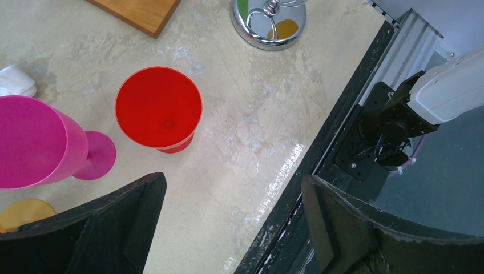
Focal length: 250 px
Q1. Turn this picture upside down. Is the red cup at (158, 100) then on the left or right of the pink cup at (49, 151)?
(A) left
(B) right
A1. (A)

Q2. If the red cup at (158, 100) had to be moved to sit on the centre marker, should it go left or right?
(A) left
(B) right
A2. (B)

